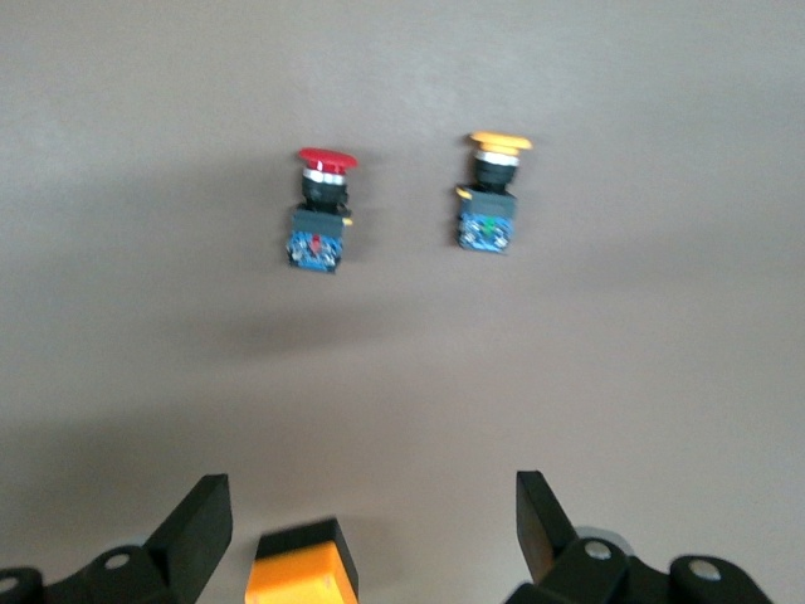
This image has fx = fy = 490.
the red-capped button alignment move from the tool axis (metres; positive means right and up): (-0.039, 0.132)
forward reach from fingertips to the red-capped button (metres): 0.156
